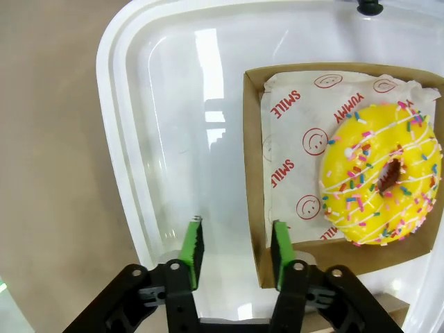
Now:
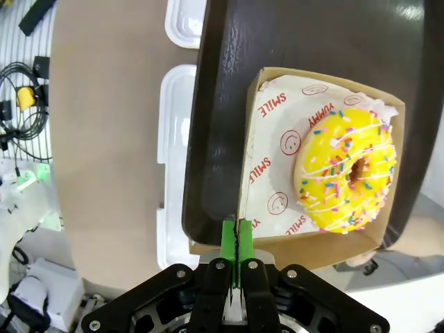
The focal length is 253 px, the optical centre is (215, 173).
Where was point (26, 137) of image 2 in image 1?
out of view
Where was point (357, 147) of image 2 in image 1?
moved
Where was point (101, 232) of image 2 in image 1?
out of view
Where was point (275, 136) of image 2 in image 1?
moved
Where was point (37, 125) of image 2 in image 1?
out of view
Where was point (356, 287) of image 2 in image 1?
out of view
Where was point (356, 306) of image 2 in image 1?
on the gripper
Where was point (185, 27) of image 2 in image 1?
out of view
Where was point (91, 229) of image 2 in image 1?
out of view
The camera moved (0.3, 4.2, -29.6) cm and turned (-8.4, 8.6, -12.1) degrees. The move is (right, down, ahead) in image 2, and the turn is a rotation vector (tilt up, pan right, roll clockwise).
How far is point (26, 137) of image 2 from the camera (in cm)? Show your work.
Match in image 1: out of view, so can't triangulate
Depth ~ 54.4 cm
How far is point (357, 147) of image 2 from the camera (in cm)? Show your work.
Match in image 1: it moved, so can't triangulate
Depth ~ 13.7 cm
